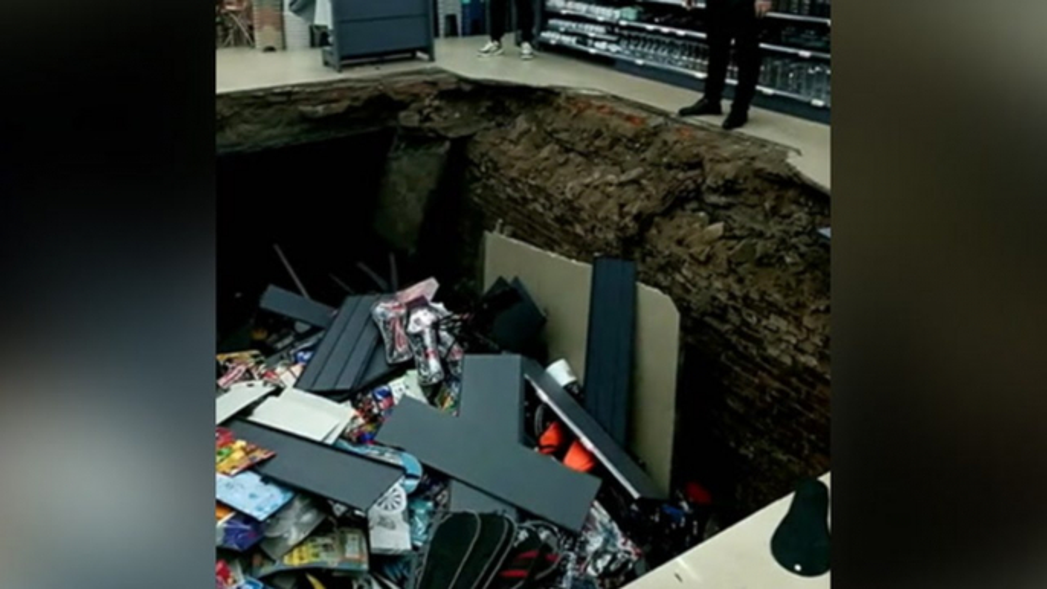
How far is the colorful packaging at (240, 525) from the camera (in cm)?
363.2
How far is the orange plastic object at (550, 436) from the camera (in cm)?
447.7
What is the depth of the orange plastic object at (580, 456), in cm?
435.9
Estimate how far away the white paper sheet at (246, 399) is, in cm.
443.8
